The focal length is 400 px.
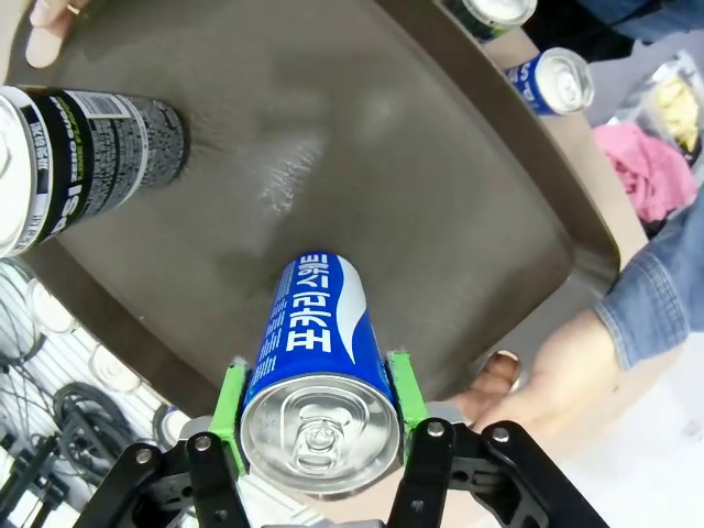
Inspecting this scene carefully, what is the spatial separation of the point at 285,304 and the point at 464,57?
6.22 inches

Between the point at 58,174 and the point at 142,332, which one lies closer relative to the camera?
the point at 58,174

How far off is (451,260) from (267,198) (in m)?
0.119

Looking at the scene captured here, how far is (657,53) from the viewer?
1.080 meters

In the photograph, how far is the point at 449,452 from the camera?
0.291 feet

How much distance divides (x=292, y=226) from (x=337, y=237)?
0.090ft

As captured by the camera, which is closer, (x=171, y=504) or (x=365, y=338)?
(x=171, y=504)

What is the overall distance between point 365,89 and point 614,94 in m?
1.435

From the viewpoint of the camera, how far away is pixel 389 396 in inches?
4.44

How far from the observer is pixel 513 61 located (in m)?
0.344

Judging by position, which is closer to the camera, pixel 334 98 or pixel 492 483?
pixel 492 483

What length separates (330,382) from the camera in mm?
107

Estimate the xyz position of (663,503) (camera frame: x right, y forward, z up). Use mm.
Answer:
(1082, 909, -803)

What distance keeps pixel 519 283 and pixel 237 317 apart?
0.621ft

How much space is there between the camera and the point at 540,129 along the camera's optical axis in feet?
0.630

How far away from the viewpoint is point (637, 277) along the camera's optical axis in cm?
20.4

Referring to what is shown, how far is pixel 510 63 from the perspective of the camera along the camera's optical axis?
1.129 feet

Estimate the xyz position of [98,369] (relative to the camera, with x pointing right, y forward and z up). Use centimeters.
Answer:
(-21.0, 27.9, -8.0)

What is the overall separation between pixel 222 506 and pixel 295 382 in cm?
4.0

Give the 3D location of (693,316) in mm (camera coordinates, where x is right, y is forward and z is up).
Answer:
(214, 186, -28)

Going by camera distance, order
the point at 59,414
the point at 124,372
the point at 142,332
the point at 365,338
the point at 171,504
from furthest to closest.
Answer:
the point at 59,414 > the point at 124,372 > the point at 142,332 > the point at 365,338 > the point at 171,504

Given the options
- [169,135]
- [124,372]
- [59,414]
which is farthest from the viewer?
[59,414]

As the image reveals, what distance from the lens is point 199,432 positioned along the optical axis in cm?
9.8
